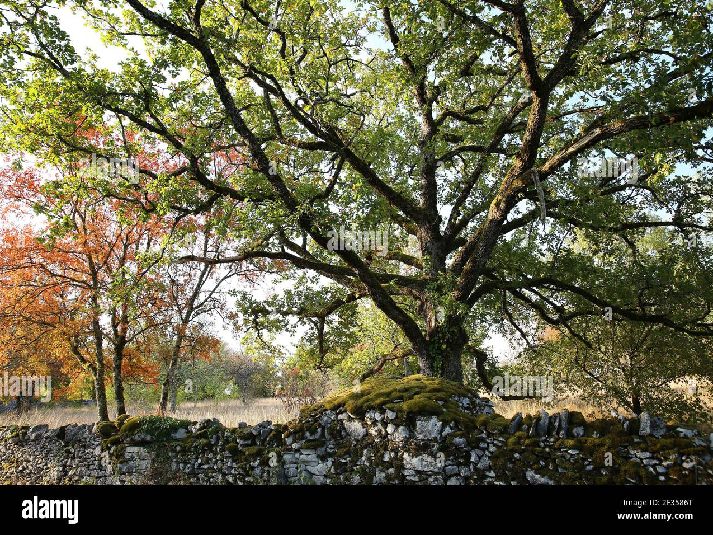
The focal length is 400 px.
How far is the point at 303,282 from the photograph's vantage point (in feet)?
44.8

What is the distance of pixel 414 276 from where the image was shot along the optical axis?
13604 mm

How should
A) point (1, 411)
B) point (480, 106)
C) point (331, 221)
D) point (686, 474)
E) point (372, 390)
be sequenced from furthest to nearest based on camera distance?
point (1, 411) > point (480, 106) > point (331, 221) > point (372, 390) > point (686, 474)

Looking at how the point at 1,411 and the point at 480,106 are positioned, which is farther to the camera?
the point at 1,411

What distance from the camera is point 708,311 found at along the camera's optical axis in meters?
10.4

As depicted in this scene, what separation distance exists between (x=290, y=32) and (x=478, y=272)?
8057mm

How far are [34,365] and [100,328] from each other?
16.2 ft

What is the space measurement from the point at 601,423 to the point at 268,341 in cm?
1055

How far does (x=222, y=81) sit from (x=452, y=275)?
23.6ft

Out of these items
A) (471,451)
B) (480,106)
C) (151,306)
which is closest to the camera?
(471,451)

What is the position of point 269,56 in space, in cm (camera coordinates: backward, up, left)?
(-1135, 601, 248)

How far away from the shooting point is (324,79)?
421 inches

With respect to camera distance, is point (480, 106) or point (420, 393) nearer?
point (420, 393)

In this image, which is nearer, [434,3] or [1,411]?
[434,3]

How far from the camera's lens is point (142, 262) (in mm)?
10365

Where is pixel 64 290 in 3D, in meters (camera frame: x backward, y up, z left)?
(-15.50, -0.91, 11.36)

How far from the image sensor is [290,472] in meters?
7.15

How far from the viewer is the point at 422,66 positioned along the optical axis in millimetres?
9630

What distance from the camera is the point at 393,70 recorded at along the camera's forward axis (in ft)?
36.6

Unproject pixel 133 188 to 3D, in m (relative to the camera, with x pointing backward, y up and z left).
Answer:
(-10.36, 2.04, 5.78)

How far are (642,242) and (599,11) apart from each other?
1118cm

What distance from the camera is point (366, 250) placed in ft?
44.1

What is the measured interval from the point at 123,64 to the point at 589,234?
1302 centimetres
